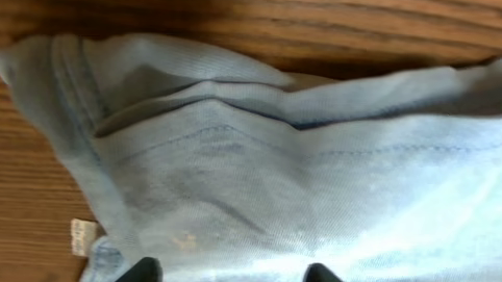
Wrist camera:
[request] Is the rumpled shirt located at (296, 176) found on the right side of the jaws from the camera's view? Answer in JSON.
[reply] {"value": true}
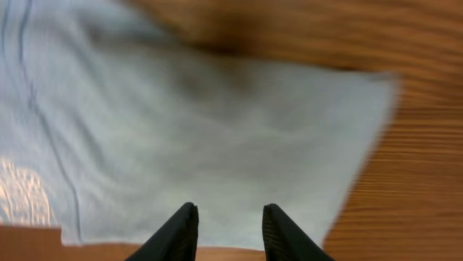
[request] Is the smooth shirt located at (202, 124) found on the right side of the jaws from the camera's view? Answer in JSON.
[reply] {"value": false}
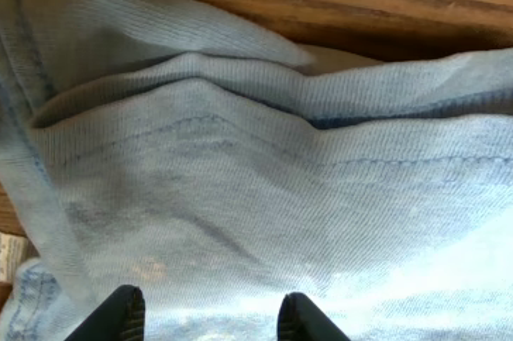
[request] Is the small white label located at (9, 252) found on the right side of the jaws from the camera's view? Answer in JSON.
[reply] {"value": false}
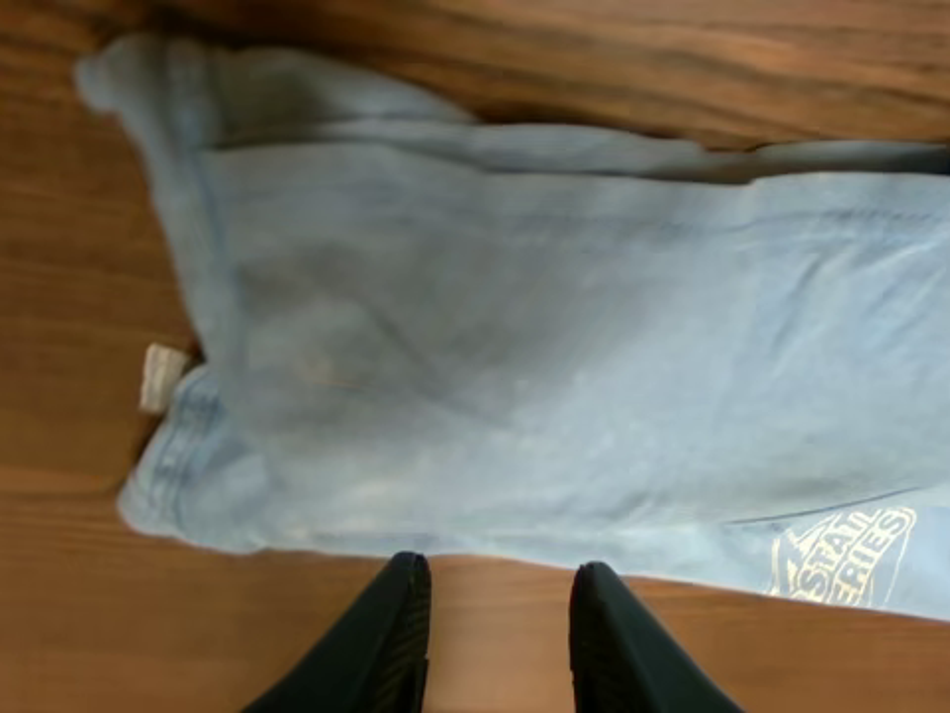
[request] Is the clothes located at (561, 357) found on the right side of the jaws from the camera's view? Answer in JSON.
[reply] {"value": true}
